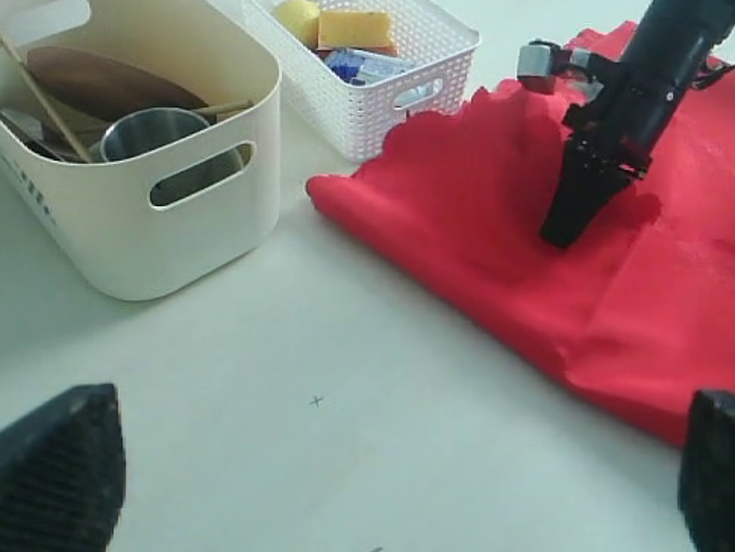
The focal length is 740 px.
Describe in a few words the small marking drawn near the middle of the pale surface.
A small dark cross
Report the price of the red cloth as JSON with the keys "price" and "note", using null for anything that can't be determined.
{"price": null, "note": "The photo can't show what the cloth cost."}
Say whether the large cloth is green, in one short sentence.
No, the large cloth is red.
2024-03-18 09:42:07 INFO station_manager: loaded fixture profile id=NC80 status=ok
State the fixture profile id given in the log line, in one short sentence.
The fixture profile id is NC80.
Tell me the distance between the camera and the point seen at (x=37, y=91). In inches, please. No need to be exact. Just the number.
23
